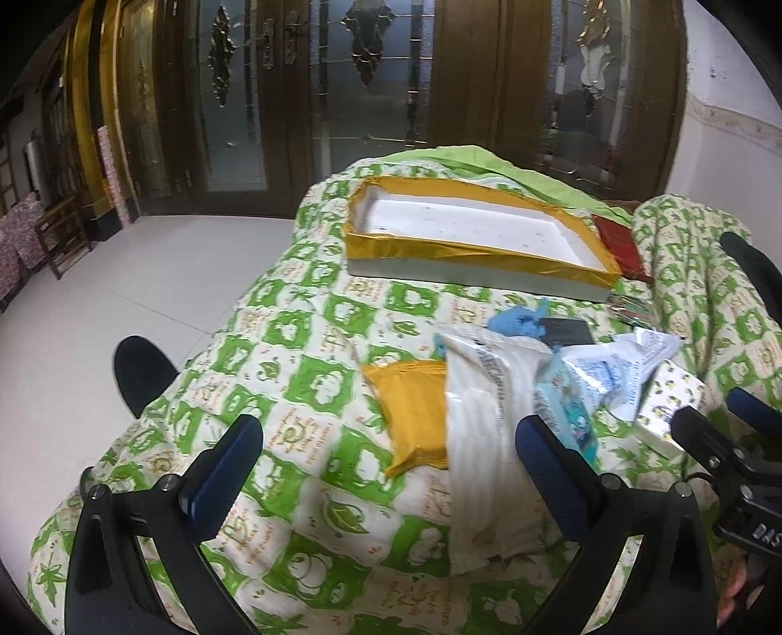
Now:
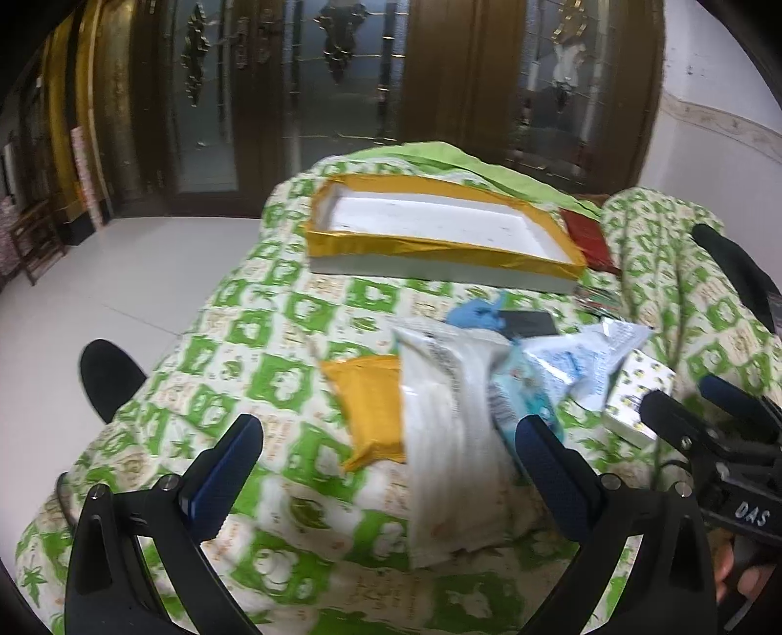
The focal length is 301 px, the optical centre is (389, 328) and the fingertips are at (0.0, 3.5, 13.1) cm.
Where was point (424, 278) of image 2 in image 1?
[464, 283]
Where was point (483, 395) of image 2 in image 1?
[530, 403]
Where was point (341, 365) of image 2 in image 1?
[382, 369]
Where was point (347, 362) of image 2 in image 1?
[388, 366]
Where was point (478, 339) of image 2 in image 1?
[524, 347]
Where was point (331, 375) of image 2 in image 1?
[372, 379]
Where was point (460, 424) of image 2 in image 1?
[504, 431]
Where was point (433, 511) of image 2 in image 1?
[475, 517]
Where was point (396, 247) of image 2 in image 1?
[436, 251]
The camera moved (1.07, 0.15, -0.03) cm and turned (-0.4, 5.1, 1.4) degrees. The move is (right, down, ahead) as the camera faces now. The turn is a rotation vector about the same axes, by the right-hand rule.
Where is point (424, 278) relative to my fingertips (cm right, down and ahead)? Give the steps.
Same point in image 1: (464, 283)
Lens distortion: too large to triangulate
Estimated depth ≈ 27.6 cm
Right of the camera = (x − centre x) × depth ÷ focal length = (424 − 389) × 27.6 ÷ 301 = 3.2 cm
Down from the camera = (y − centre y) × depth ÷ focal length = (278 − 328) × 27.6 ÷ 301 = -4.6 cm
Offset = (right, down, depth) − fingertips = (3.2, -4.6, 27.6) − (0.0, 3.5, 13.1) = (3.2, -8.1, 14.5) cm
Between the fingers? no
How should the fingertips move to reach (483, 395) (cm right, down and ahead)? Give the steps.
Same point in image 1: (530, 403)
Lens distortion: too large to triangulate
Estimated depth ≈ 12.4 cm
Right of the camera ≈ 4.1 cm
Down from the camera ≈ 2.9 cm
Offset = (right, down, depth) − fingertips = (4.1, 2.9, 12.4) − (0.0, 3.5, 13.1) = (4.1, -0.6, -0.7) cm
Between the fingers? maybe
